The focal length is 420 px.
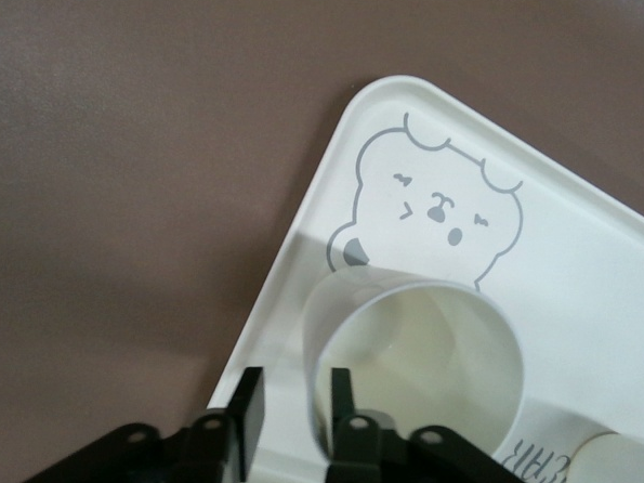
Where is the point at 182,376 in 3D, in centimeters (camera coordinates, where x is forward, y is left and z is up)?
(20.3, 6.8, -6.6)

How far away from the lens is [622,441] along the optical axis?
25.3cm

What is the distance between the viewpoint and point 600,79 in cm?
23.7

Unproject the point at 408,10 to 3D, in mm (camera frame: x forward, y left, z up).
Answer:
(209, -43, 115)

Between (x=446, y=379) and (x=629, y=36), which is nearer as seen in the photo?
(x=446, y=379)

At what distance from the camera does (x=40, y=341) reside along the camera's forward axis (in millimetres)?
188

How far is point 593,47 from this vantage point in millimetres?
234

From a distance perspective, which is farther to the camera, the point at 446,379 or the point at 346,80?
the point at 346,80

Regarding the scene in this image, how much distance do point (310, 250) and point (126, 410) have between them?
0.117 meters

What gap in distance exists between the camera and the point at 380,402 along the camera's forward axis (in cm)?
19.2

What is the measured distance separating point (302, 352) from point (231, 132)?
0.111 m

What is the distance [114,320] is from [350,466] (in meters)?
0.146

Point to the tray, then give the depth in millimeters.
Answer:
(579, 255), 242 millimeters

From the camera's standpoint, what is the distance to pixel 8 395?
187 mm

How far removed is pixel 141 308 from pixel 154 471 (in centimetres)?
10.3

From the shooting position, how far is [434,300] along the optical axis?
0.640ft

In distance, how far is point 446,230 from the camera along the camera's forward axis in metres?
0.221

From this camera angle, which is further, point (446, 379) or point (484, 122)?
point (484, 122)
